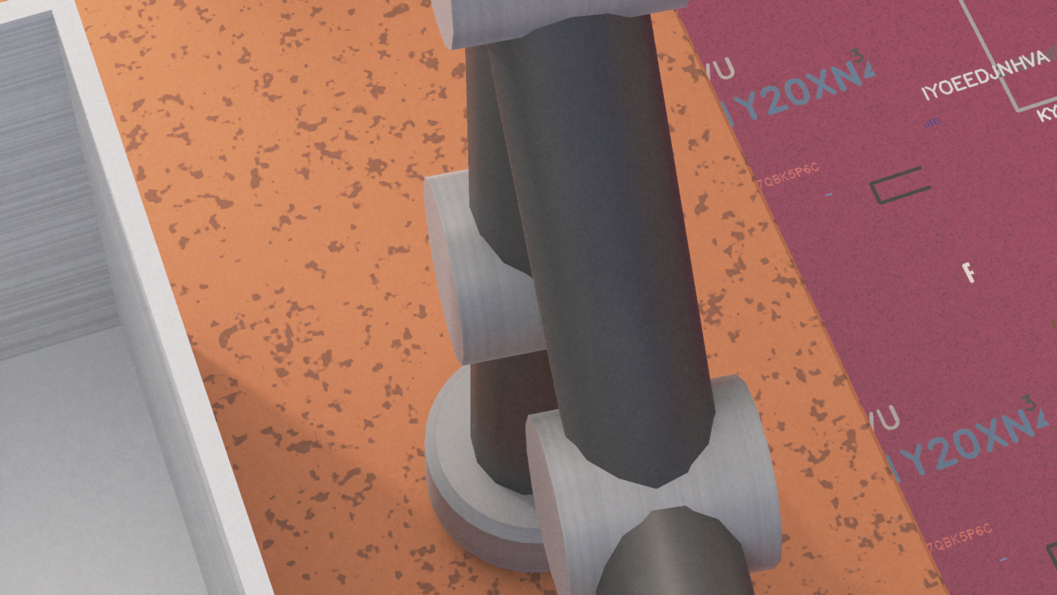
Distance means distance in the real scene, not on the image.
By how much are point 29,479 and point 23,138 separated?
0.521 feet

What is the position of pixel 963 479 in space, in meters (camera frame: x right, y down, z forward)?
(0.255, 0.107, 1.830)

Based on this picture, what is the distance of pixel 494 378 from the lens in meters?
1.032

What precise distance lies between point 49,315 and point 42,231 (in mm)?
62

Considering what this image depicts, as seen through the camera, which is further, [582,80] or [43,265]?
[43,265]

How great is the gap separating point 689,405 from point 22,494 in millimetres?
319

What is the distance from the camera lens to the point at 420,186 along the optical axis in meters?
1.199

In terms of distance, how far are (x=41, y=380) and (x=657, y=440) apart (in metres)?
0.324

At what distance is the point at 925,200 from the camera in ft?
6.289

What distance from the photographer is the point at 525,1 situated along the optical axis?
0.825 m

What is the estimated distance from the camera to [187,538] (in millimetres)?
1126

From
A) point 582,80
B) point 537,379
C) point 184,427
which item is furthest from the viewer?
point 537,379

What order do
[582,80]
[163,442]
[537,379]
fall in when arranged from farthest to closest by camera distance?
[163,442] → [537,379] → [582,80]

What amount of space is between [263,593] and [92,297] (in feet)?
0.925

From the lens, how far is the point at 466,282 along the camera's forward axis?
37.67 inches

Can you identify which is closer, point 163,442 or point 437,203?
point 437,203

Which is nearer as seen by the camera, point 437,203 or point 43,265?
point 437,203

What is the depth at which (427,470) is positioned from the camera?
1.115m

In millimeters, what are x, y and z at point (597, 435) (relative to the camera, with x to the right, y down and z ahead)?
(20, 41, 918)

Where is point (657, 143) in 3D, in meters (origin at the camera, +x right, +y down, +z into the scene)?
(0.036, -0.043, 0.871)

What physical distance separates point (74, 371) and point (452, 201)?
0.812 feet

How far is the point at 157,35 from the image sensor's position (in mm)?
1228

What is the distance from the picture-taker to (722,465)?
3.041 feet
